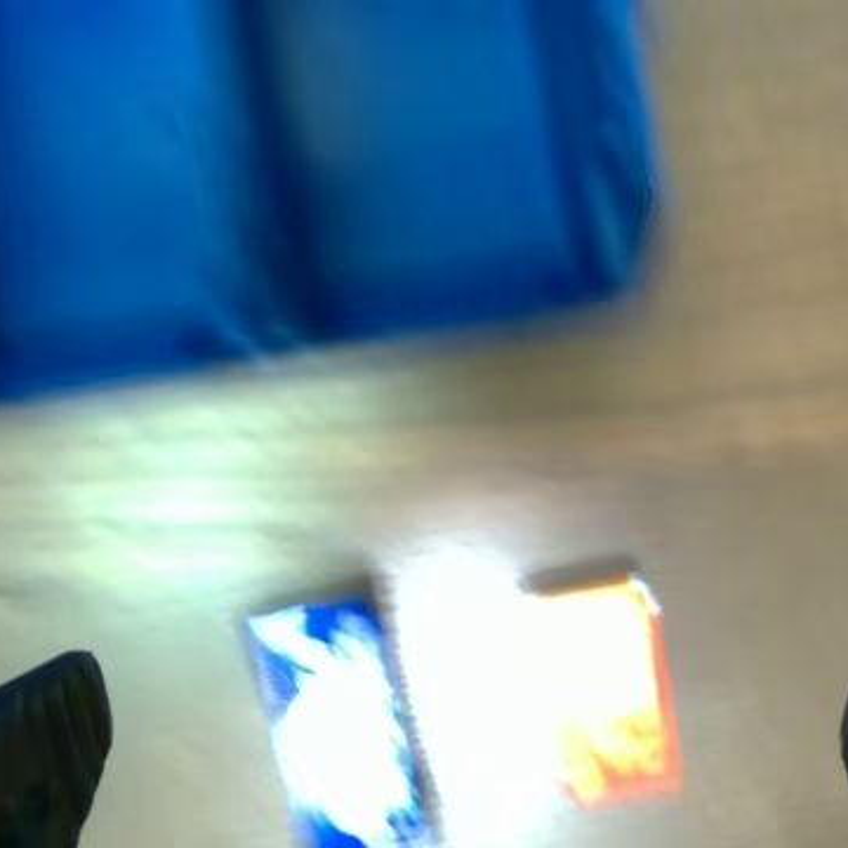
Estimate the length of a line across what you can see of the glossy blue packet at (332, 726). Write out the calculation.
True span ≈ 4.6 cm
Opposite edges: (271, 742), (408, 707)
Apparent span = √((408 - 271)² + (742 - 707)²) = 141 px
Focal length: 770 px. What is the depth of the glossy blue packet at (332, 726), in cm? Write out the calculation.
Distance = focal length · true span / apparent span = 770 · 4.6 / 141 = 25.1 cm
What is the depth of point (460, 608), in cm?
25.7
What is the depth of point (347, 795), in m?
0.250
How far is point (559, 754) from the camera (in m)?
0.260
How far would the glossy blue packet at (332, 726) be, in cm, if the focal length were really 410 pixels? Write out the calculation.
Distance = focal length · true span / apparent span = 410 · 4.6 / 141 = 13.4 cm
